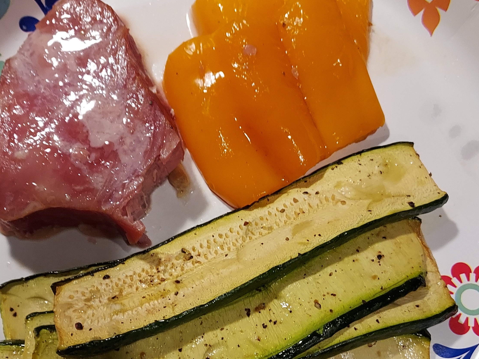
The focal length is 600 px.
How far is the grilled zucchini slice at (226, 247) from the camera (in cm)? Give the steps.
Endpoints: (56, 332), (426, 167)
True span ≈ 12.9 cm
Span in pixels = sqrt((426 - 56)^2 + (332 - 167)^2) = 405 px
Distance from the camera = focal length * true span / span in pixels = 600 * 12.9 / 405 = 19.1 cm
